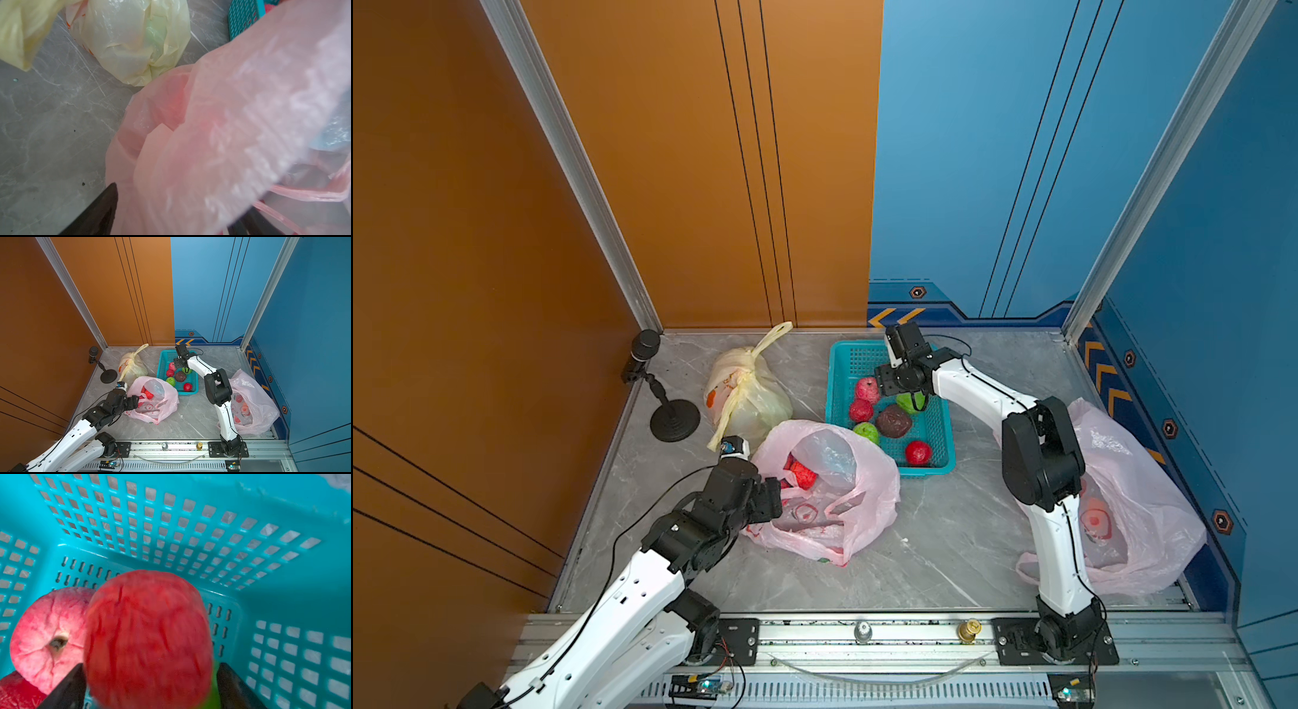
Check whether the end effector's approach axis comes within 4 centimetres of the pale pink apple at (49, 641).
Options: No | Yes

No

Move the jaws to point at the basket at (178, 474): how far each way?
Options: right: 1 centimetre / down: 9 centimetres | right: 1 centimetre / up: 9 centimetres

right: 1 centimetre / up: 9 centimetres

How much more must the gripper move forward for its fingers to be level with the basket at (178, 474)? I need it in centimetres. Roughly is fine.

3 centimetres

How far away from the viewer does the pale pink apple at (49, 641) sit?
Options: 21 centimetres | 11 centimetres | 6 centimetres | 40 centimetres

11 centimetres

